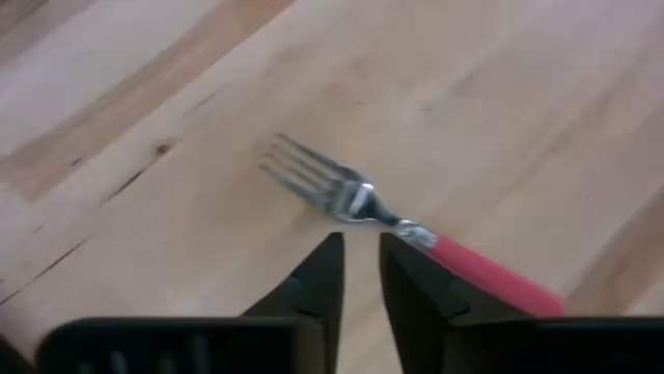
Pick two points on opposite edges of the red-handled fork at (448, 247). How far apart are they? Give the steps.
True size ≈ 19.3 cm
Opposite edges: (266, 154), (563, 305)
Apparent size = √((563 − 266)² + (305 − 154)²) = 333 px
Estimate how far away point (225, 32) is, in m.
0.17
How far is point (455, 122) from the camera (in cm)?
18.8
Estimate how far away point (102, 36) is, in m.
0.16
